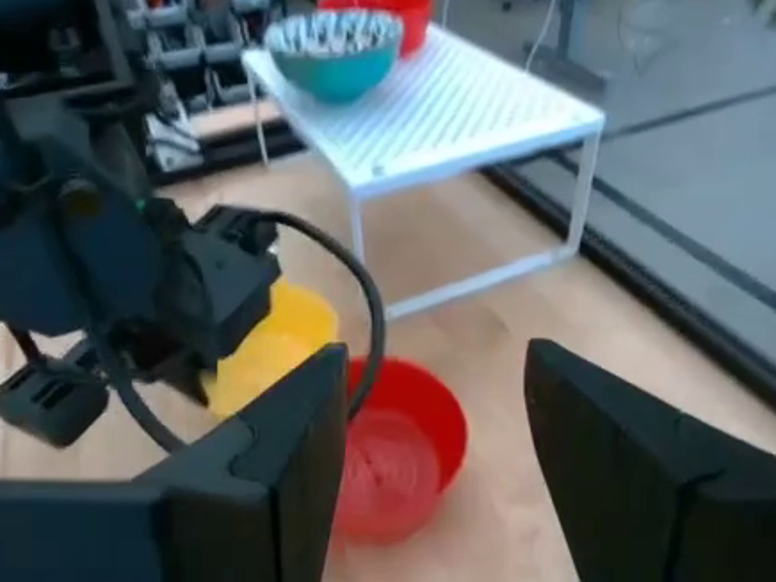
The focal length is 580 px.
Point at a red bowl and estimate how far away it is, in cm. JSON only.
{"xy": [406, 433], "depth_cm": 39.0}
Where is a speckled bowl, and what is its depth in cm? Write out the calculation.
Location: (328, 59)
Opposite edges: (273, 56), (396, 56)
Apparent size = 396 - 273 = 123 px
Physical size ≈ 9.9 cm
Depth = focal length × physical size / apparent size = 580 × 9.9 / 123 = 46.7 cm
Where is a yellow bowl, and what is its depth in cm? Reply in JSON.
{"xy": [296, 305], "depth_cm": 41.4}
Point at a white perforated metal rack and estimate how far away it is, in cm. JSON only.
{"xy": [458, 113], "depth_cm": 47.2}
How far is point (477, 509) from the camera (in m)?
0.35
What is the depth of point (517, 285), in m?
0.51
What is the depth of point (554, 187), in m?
0.59
